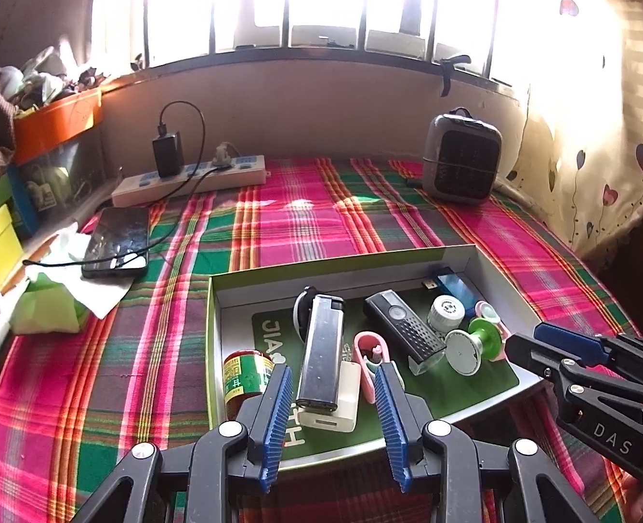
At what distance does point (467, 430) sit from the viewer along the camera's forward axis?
0.150 m

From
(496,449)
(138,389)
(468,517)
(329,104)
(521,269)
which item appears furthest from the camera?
(329,104)

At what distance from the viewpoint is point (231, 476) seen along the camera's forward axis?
0.059m

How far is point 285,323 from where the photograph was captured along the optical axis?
8.64 inches

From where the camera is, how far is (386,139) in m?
0.546

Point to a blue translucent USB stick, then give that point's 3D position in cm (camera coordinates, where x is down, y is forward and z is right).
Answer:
(452, 284), at (1.8, 23.8, 11.3)

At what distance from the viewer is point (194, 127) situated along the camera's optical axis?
19.37 inches

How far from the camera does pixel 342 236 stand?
320 millimetres

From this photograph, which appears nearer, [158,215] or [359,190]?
[158,215]

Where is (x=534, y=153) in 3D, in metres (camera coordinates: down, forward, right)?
(-0.256, 0.501, 0.462)

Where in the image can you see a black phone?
(118,243)

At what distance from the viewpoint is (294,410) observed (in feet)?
0.534

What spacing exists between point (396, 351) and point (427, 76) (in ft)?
1.757

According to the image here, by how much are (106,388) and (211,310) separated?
10.6 cm

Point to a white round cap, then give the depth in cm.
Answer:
(446,310), 20.9 cm

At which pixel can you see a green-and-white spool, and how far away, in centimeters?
[474, 341], 16.8 centimeters

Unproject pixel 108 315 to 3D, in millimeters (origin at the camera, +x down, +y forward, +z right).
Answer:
(42, 217, -195)

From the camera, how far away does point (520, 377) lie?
0.179 metres

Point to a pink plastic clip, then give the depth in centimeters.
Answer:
[369, 345], 19.1 centimeters

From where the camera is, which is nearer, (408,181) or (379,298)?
(379,298)

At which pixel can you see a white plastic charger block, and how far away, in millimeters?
[339, 414], 142 millimeters

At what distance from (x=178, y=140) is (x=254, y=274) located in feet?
1.054

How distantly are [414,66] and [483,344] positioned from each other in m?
0.527
